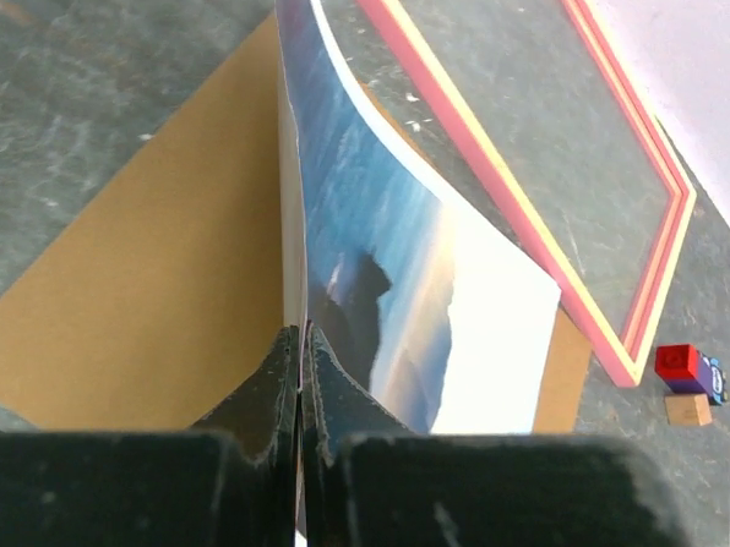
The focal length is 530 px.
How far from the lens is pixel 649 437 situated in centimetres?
56.7

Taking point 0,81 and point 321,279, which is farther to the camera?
point 321,279

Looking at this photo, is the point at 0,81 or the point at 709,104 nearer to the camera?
the point at 0,81

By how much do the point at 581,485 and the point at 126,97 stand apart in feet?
1.000

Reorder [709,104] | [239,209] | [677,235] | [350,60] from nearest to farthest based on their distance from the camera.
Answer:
[239,209] < [350,60] < [677,235] < [709,104]

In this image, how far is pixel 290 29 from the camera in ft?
1.183

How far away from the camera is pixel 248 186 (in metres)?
0.313

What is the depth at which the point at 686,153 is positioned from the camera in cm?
80.5

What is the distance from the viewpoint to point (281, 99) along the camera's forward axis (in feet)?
1.119

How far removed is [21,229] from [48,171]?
0.107 feet

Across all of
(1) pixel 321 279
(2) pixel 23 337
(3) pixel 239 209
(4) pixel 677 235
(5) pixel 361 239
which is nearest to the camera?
(2) pixel 23 337

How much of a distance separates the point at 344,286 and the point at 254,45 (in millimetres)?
167

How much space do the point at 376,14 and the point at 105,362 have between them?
328 mm

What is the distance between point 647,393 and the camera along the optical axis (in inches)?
22.89

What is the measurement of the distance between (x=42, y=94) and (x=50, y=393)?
148mm

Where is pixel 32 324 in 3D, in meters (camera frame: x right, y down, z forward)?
(-0.152, 0.024, 0.226)

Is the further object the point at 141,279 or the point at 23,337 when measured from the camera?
the point at 141,279

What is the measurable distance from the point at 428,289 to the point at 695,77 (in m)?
0.562

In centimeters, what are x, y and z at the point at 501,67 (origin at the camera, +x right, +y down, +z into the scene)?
(12.9, -19.7, 52.5)

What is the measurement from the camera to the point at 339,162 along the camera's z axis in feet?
1.180

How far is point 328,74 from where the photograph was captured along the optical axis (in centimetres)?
37.0

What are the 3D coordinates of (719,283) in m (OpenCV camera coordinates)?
(0.478, 0.014, 0.773)

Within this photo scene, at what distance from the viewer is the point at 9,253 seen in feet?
0.742
